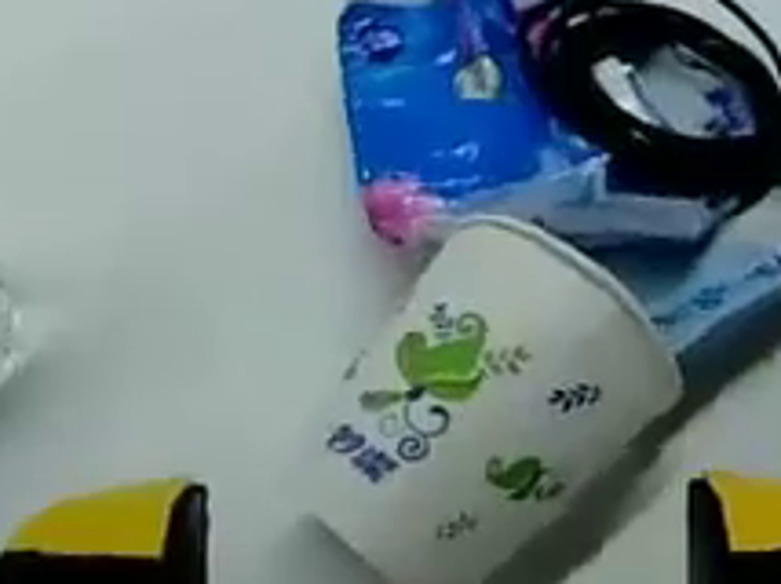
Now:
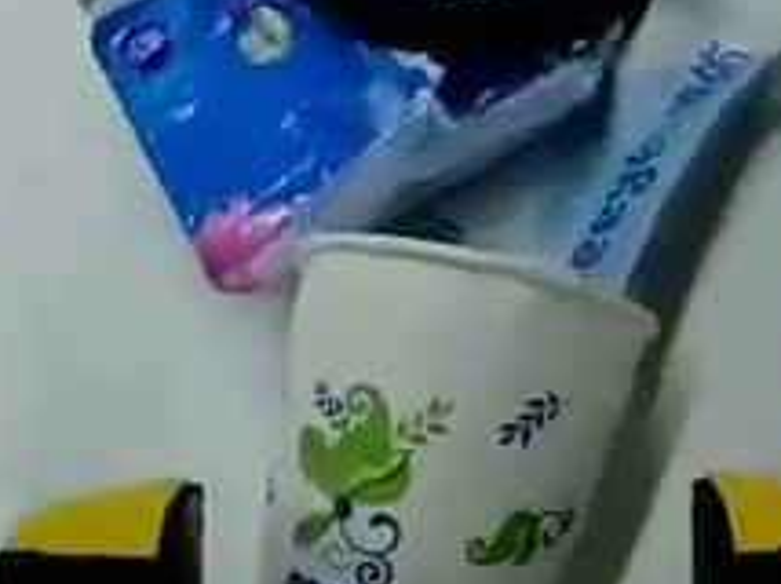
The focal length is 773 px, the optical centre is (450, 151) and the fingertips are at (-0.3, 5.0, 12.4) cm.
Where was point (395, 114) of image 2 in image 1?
[563, 169]
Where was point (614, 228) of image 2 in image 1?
[676, 324]
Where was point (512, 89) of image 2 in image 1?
[646, 200]
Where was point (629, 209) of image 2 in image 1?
[692, 316]
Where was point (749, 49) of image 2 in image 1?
out of view
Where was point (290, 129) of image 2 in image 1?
[466, 154]
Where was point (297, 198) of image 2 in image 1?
[454, 200]
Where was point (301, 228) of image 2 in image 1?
[456, 213]
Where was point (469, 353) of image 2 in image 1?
[558, 328]
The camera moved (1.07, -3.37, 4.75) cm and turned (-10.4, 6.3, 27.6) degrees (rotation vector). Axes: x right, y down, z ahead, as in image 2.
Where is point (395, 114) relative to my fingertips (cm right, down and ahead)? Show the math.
Match in image 1: (563, 169)
Lens distortion: small
With the camera's turn undone = (563, 169) rotated by (10.4, -6.3, -27.6) degrees = (443, -2)
Disparity in y = -2 - 114 = -116 px
Pixels from centre = -2 - 151 = -153 px
Depth = (focal length × move down - pixels from centre × move ahead) / disparity = (773 × (-3.37) - (-153) × 4.75) / (-116) = (-2605.01 - (-726.75)) / (-116) = -1878.26 / (-116) = 16.2 cm
Right of the camera = (x - centre x) × depth / focal length = (395 - 450) × 16.2 / 773 = -1.2 cm
Down from the camera = (y - centre y) × depth / focal length = (114 - 151) × 16.2 / 773 = -0.8 cm
From the fingertips = (right, down, depth) - fingertips = (-1.2, -0.8, 16.2) - (-0.3, 5.0, 12.4) = (-0.9, -5.8, 3.8) cm
If I closed now, would that point be between the fingertips? no
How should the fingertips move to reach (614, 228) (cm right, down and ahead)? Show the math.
Match in image 1: (676, 324)
Lens distortion: small
With the camera's turn undone = (676, 324) rotated by (10.4, -6.3, -27.6) degrees = (606, 84)
Disparity in y = 84 - 228 = -144 px
Pixels from centre = 84 - 151 = -67 px
Depth = (focal length × move down - pixels from centre × move ahead) / disparity = (773 × (-3.37) - (-67) × 4.75) / (-144) = (-2605.01 - (-318.25)) / (-144) = -2286.76 / (-144) = 15.9 cm
Right of the camera = (x - centre x) × depth / focal length = (614 - 450) × 15.9 / 773 = 3.4 cm
Down from the camera = (y - centre y) × depth / focal length = (228 - 151) × 15.9 / 773 = 1.6 cm
From the fingertips = (right, down, depth) - fingertips = (3.4, 1.6, 15.9) - (-0.3, 5.0, 12.4) = (3.7, -3.4, 3.5) cm
If I closed now, would that point be between the fingertips? no
